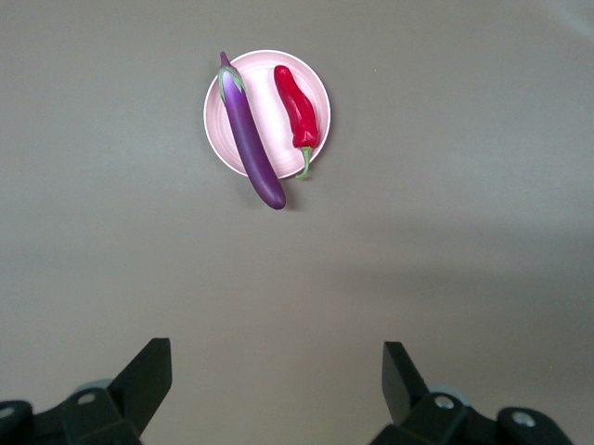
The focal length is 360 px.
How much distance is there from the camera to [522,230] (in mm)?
594

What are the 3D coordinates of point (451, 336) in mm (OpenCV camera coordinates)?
(262, 191, 618)

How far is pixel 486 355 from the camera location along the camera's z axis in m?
0.619

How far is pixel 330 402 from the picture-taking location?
0.638m

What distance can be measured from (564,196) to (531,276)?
0.470ft

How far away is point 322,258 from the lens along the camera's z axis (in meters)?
0.610

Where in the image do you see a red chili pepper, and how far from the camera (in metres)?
[297, 113], 0.543 metres

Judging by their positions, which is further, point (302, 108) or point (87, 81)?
point (87, 81)

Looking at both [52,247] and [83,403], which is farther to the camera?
[52,247]

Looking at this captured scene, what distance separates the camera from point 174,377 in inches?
25.27

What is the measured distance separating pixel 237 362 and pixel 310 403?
0.495 ft

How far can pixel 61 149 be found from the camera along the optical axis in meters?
0.601

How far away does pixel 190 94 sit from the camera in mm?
585

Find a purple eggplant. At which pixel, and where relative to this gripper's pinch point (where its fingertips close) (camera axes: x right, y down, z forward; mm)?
(249, 139), offset (-65, -191, 369)

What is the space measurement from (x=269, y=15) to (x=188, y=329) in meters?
0.542

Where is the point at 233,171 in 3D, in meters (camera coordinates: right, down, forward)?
(-0.110, -0.091, 0.598)

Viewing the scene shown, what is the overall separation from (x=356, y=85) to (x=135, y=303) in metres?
0.527

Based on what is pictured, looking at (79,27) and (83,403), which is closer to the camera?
(83,403)

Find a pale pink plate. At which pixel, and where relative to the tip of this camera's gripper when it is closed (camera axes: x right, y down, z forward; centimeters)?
[314, 82], offset (3.2, -28.6, 39.1)

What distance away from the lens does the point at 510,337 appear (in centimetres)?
61.4
